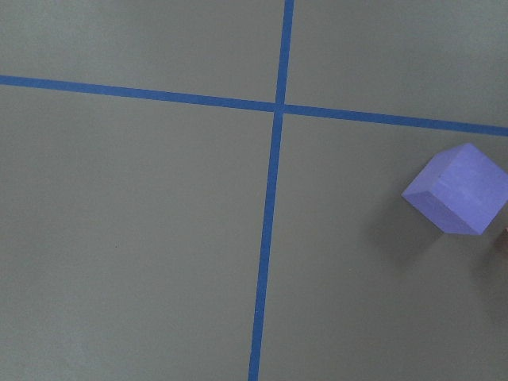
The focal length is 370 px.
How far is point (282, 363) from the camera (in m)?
0.372
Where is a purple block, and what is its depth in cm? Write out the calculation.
Location: (458, 188)
Edge pixels: (428, 163), (493, 218)
Size in the image = √((493 − 428)² + (218 − 163)²) = 85 px
Physical size ≈ 8.0 cm
Depth = focal length × physical size ÷ size in the image = 370 × 8.0 ÷ 85 = 34.8 cm
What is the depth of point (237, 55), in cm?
39.3
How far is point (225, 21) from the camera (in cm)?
39.5
